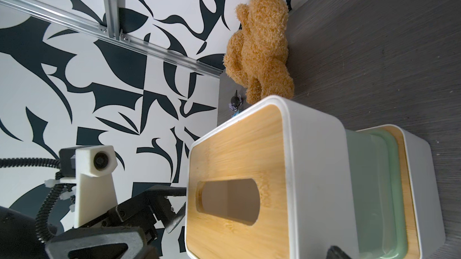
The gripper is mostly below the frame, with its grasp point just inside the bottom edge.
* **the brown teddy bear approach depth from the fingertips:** 16.9 inches.
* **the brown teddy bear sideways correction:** Right by 1.0 inches.
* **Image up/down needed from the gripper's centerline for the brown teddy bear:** Up.
